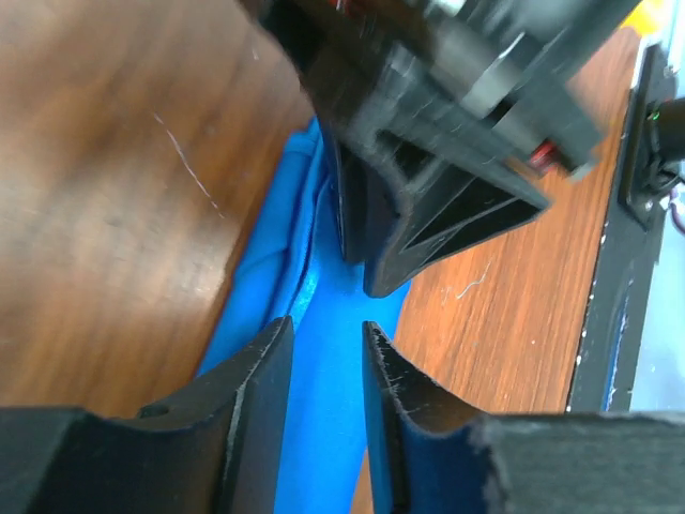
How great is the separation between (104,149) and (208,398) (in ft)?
0.357

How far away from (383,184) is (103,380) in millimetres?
117

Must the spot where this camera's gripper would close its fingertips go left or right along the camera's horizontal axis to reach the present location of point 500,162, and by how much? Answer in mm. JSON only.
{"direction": "right", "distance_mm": 49}

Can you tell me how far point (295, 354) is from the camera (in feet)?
0.588

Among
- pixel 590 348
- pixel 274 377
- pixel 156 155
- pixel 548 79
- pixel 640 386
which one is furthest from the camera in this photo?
pixel 640 386

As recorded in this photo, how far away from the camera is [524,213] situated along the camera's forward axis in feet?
0.476

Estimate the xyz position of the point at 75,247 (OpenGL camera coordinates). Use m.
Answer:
(-0.092, 0.004, -0.139)

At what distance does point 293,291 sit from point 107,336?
0.226ft

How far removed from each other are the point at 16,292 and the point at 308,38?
118 mm

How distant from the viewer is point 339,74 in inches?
3.09

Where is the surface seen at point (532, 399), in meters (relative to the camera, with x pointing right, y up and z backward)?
(0.137, -0.105, -0.311)

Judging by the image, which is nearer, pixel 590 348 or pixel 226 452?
pixel 226 452

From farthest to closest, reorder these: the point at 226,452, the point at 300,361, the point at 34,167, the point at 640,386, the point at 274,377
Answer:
the point at 640,386 → the point at 300,361 → the point at 34,167 → the point at 274,377 → the point at 226,452

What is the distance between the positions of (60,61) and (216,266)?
0.086 meters

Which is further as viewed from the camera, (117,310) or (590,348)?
(590,348)

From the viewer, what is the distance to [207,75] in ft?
0.542

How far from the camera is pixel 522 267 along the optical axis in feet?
0.991

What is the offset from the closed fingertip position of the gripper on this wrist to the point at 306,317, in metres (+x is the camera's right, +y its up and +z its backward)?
(-0.011, 0.000, -0.034)

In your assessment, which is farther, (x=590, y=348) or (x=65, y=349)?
(x=590, y=348)

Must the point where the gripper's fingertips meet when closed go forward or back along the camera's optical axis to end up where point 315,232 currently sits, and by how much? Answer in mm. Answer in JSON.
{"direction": "forward", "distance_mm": 27}

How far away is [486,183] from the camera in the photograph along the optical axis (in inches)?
5.38

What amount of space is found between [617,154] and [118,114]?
1.426ft

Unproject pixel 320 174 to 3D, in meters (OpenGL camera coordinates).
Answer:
(-0.012, 0.036, -0.176)

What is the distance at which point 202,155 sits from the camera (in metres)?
0.164

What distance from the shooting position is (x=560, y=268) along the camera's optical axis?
1.105ft

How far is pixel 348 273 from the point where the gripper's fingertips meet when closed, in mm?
50

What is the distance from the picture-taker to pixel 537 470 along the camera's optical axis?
0.031 metres
